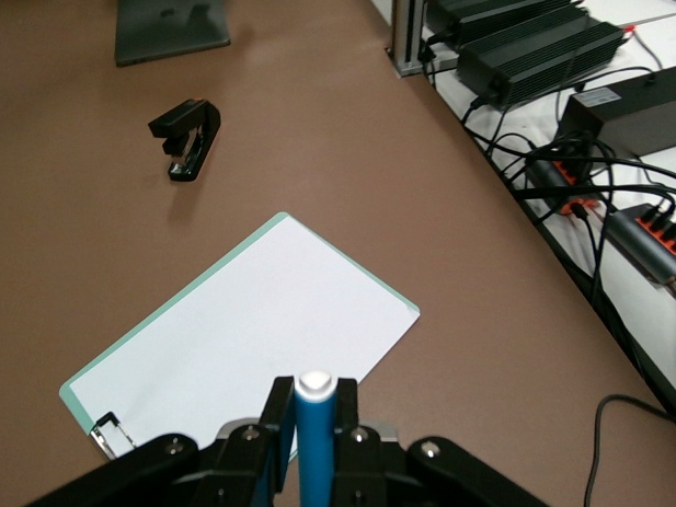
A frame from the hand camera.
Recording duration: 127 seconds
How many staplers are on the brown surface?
One
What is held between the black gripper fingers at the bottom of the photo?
A blue cylinder with a white tip, like a marker
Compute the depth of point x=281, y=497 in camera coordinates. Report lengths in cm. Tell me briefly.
Around 36 centimeters.
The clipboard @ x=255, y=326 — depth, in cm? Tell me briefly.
Somewhere near 45 centimeters.
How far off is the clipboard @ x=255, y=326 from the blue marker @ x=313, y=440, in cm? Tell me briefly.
Around 32 centimeters.
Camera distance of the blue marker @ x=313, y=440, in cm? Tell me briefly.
Looks like 14 centimeters.
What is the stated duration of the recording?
The recording's stated duration is 127 seconds.
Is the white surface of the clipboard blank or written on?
Blank
